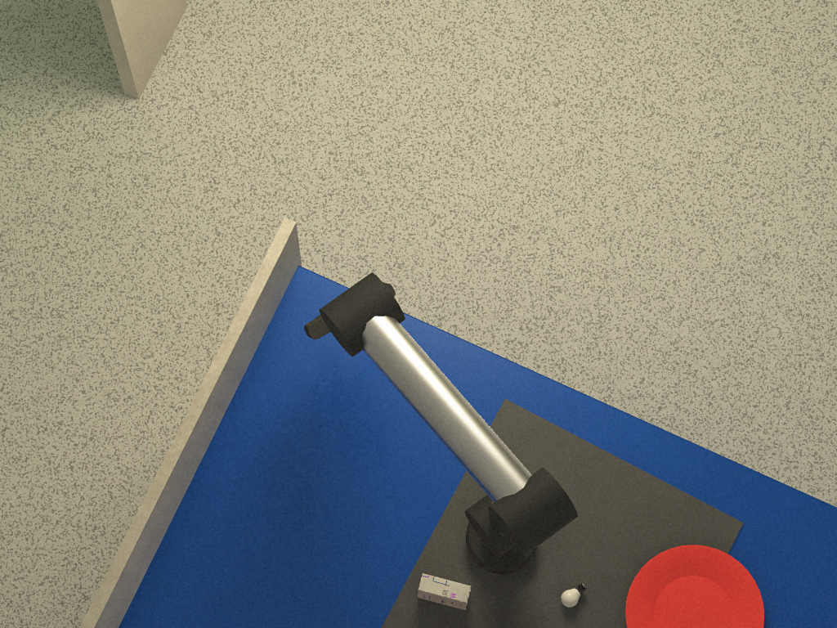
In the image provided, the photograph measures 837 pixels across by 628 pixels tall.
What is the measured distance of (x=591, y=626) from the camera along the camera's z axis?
4.103 metres

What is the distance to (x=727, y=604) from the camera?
13.483ft

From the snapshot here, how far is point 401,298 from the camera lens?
16.131ft

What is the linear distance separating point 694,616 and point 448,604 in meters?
0.392

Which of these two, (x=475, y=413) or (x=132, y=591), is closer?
(x=475, y=413)

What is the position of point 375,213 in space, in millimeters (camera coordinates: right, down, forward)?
(-83, -194, 4961)

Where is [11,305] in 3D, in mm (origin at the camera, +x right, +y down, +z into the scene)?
(-774, -16, 4907)

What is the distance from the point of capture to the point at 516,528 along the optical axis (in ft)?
12.018

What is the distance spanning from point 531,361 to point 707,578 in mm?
870

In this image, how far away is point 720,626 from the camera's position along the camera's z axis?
161.42 inches

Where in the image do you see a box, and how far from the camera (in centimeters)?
(444, 591), 403.8 centimeters

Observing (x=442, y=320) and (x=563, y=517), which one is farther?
(x=442, y=320)

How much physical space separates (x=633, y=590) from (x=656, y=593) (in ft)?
0.130

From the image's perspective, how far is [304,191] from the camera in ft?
16.310

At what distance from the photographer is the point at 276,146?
499.5 cm

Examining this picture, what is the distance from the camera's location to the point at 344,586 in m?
4.120

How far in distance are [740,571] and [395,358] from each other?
72.4 centimetres
